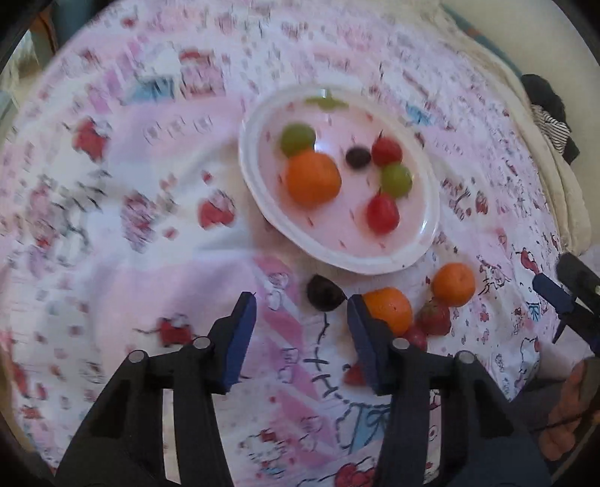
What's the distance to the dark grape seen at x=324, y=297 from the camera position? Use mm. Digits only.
147
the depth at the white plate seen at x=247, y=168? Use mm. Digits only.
147
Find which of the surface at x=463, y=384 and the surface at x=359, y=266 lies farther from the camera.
surface at x=359, y=266
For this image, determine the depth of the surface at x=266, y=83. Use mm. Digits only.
192
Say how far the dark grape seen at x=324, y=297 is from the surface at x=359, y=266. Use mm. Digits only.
33
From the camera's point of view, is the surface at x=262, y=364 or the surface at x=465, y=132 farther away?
surface at x=465, y=132
